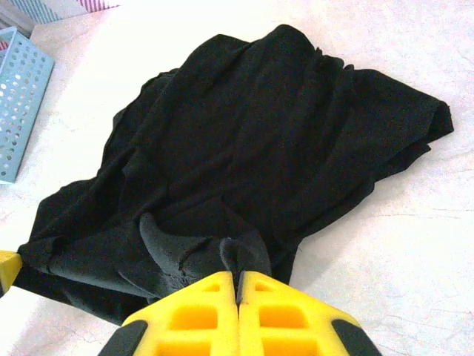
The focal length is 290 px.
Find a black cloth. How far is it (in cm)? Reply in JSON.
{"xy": [249, 146], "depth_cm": 30.7}
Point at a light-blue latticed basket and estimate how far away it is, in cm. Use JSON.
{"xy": [27, 67], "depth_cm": 54.4}
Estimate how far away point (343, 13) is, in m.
0.351
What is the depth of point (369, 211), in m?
0.280
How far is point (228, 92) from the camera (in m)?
0.344
